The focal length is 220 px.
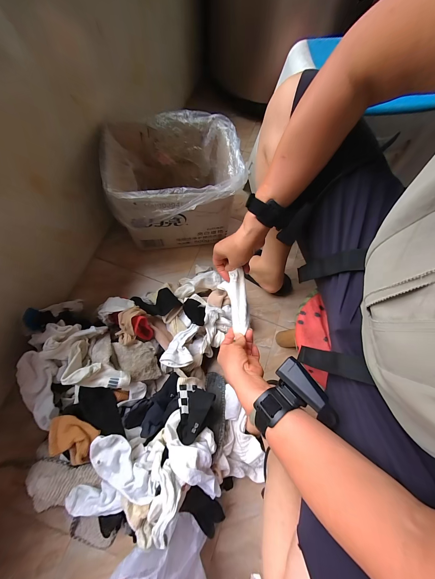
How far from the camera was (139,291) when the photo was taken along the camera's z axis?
663 millimetres

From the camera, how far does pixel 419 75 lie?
0.20m

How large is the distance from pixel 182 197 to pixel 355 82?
34.5cm

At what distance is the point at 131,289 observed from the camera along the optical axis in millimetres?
667

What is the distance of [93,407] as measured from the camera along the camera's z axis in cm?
45.0

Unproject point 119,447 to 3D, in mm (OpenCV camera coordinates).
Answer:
(-185, 300, 425)

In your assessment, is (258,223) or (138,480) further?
(138,480)

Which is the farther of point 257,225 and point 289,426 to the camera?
point 257,225

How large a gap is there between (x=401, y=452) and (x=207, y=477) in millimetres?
323

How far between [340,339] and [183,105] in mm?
1178

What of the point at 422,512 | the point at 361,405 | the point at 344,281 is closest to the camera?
the point at 422,512

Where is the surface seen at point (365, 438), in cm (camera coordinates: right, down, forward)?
(18.0, 18.0, 27.0)

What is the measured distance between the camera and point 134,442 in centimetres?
46.6

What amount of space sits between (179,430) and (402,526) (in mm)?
345

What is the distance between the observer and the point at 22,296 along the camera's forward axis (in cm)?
51.9

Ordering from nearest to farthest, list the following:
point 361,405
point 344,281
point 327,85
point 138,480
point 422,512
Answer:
point 422,512
point 327,85
point 361,405
point 344,281
point 138,480

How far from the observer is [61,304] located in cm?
58.1

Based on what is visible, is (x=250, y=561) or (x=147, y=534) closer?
(x=147, y=534)

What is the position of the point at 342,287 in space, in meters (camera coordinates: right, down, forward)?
(0.189, -0.004, 0.336)

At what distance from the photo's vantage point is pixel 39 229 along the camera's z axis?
48.5 cm

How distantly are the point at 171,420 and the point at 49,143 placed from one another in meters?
0.63

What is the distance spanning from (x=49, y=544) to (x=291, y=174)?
0.84m

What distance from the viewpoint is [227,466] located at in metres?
0.47
